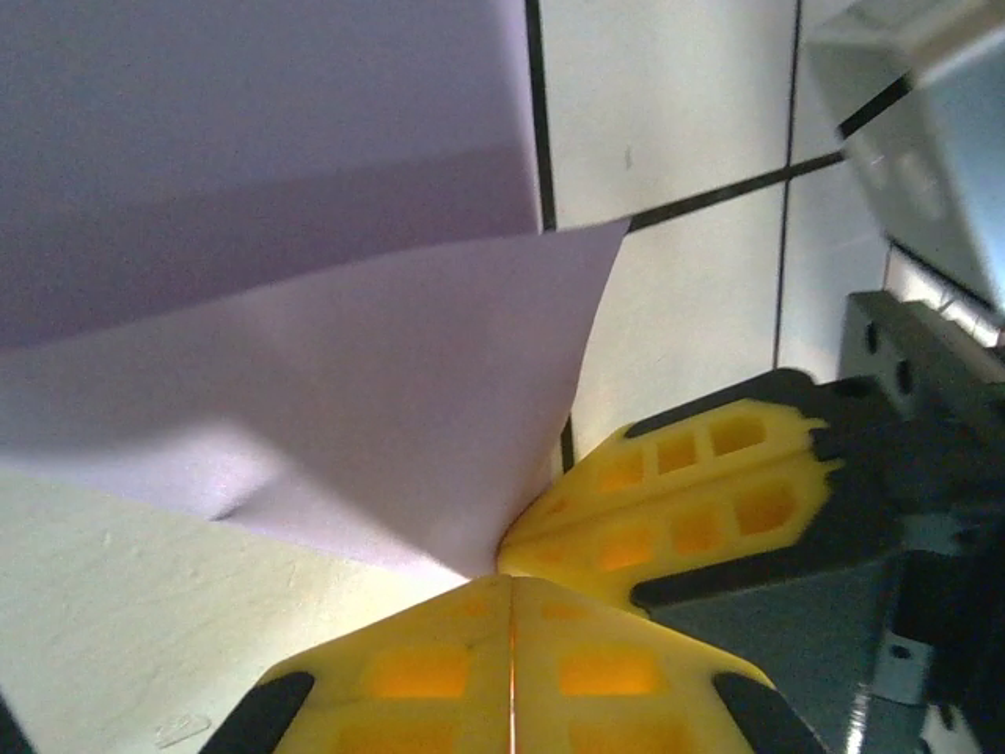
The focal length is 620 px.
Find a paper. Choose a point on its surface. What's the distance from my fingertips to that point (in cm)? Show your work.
Where the fingertips would meet: pixel (508, 607), depth ≈ 9.4 cm
Paper: pixel (330, 393), depth ≈ 9.3 cm
Forward = object depth − fingertip depth = 9.3 − 9.4 = -0.1 cm
Right of the fingertips ≈ -2.7 cm
Down from the fingertips ≈ -3.2 cm
Total distance = √(forward² + right² + down²) = √((-0.1)² + (-2.7)² + (-3.2)²) = 4.2 cm
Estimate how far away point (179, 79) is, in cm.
7.1
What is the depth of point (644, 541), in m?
0.11
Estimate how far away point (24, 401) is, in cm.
6.8
